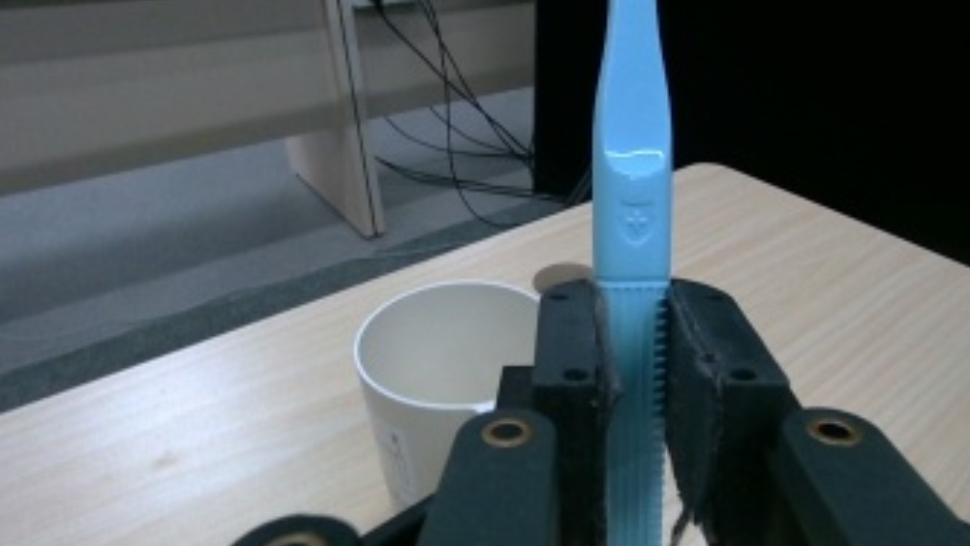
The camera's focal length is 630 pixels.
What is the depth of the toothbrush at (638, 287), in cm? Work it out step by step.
Physical size ~ 1.0 cm
Endpoints: (598, 287), (665, 287)
Apparent size = 665 - 598 = 67 px
Depth = focal length * physical size / apparent size = 630 * 1.0 / 67 = 9.4 cm
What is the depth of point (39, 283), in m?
1.552
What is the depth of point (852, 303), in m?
0.434
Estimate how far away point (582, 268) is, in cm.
46.3
